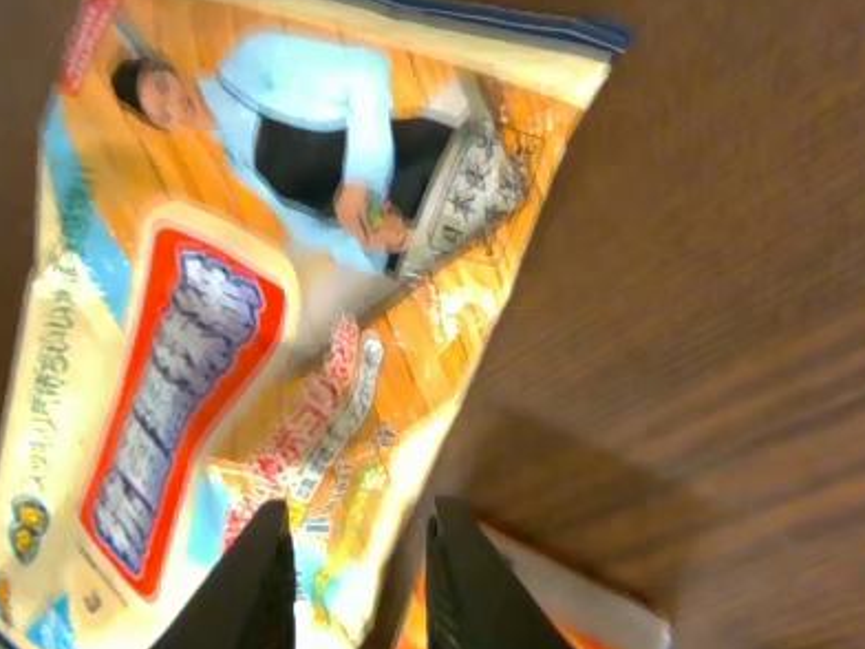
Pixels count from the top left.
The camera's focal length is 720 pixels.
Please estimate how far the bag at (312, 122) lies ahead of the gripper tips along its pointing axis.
78 millimetres forward.
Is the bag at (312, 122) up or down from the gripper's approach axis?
Up.
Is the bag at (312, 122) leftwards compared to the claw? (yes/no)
yes
